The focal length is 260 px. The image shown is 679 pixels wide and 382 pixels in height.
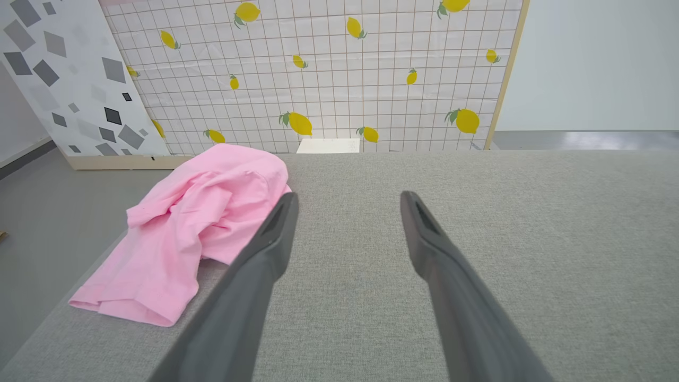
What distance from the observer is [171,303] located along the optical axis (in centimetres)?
21.6

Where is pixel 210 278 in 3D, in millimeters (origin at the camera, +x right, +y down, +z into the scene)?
(-126, 97, 254)

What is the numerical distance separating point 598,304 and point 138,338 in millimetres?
389

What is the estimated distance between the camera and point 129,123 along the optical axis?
983 mm

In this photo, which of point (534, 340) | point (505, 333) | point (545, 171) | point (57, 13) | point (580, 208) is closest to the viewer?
point (505, 333)

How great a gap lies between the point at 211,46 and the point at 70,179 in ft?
3.245

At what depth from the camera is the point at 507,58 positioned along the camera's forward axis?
75.0cm

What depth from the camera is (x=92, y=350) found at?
209 mm

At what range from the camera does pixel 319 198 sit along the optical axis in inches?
13.40

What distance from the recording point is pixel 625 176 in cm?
33.8

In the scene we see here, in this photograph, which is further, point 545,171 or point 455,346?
point 545,171

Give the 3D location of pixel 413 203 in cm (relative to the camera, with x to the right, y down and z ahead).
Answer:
(2.9, 0.8, 9.7)

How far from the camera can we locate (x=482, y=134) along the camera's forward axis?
0.897 meters

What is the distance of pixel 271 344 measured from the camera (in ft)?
0.659

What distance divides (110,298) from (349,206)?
0.258 metres

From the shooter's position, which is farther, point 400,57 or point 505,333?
point 400,57

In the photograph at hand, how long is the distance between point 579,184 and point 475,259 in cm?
21.7
